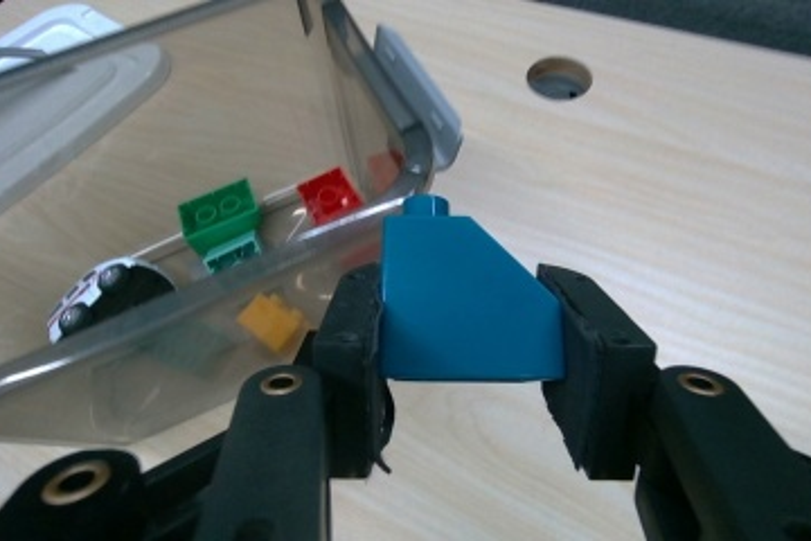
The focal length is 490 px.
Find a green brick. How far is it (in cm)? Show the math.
Pixel: (219, 217)
Opposite edges: (183, 235), (253, 199)
Size in the image = sqrt((253 - 183)**2 + (235 - 199)**2) = 79 px
Physical size ~ 4.8 cm
Distance from the camera = focal length * physical size / size in the image = 490 * 4.8 / 79 = 29.8 cm
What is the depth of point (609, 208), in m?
0.32
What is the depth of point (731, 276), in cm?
28.7
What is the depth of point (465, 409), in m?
0.26
